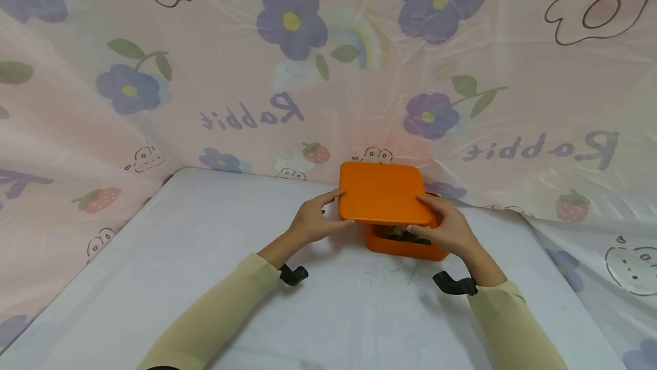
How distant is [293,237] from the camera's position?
0.411 meters

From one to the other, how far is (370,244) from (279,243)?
0.746ft

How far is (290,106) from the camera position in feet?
1.651

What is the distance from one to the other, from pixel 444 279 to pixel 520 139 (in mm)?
355

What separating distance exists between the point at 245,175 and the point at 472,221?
2.149 feet

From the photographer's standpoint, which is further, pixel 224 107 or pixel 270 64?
pixel 224 107

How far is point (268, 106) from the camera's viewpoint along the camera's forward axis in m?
0.502

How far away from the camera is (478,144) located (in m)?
0.514

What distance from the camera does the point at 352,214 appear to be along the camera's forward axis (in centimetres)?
54.8

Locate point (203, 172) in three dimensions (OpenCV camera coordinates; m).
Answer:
(-0.363, -0.039, 0.707)

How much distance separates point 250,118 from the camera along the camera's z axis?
0.527m

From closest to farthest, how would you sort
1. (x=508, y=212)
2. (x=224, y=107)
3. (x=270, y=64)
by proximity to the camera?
(x=270, y=64) < (x=224, y=107) < (x=508, y=212)

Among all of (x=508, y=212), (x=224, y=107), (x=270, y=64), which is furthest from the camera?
(x=508, y=212)

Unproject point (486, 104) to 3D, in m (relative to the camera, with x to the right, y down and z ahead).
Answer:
(0.293, -0.163, 0.441)

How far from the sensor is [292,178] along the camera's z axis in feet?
2.308

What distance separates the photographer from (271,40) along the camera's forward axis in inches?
15.89

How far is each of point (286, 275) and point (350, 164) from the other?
29.9 cm

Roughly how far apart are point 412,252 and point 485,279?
6.92 inches

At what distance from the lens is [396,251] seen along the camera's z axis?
1.750 feet

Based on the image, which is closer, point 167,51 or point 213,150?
point 167,51

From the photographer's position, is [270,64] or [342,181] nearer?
[270,64]

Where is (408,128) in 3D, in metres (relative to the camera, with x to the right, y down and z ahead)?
(0.171, -0.131, 0.502)

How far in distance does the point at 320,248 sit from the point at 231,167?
1.259 ft
